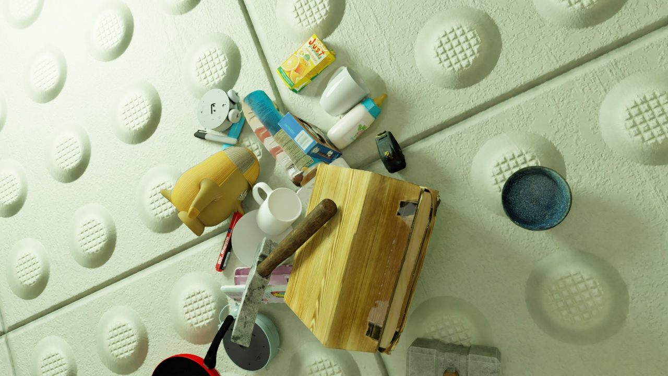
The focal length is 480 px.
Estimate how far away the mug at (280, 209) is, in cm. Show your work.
Edges: (266, 184), (266, 234)
Real size: about 10.4 cm
Size in the image = 234 - 184 = 50 px
Distance = focal length * real size / size in the image = 480 * 10.4 / 50 = 99.8 cm
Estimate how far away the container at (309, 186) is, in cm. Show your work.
Edges: (344, 159), (301, 202)
Real size: about 12.8 cm
Size in the image = sqrt((344 - 301)^2 + (202 - 159)^2) = 61 px
Distance = focal length * real size / size in the image = 480 * 12.8 / 61 = 100.7 cm
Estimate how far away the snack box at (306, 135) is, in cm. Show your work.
Edges: (286, 113), (332, 162)
Real size: about 13.3 cm
Size in the image = sqrt((332 - 286)^2 + (162 - 113)^2) = 67 px
Distance = focal length * real size / size in the image = 480 * 13.3 / 67 = 95.3 cm
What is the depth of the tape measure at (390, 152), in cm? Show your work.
Edges: (380, 132), (399, 171)
Real size: about 8.5 cm
Size in the image = sqrt((399 - 380)^2 + (171 - 132)^2) = 43 px
Distance = focal length * real size / size in the image = 480 * 8.5 / 43 = 94.9 cm
